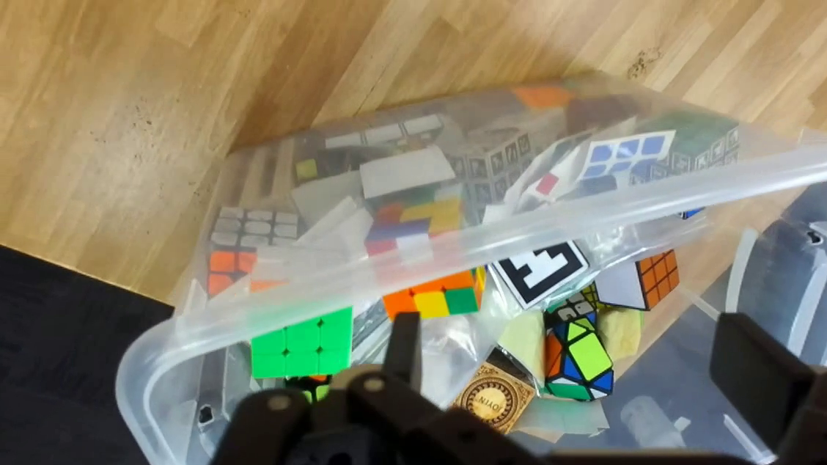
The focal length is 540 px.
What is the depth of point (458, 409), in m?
0.098
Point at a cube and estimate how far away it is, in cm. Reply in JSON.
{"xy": [578, 372], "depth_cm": 48.3}
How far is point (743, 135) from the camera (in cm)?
36.9
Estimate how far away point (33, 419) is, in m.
1.426
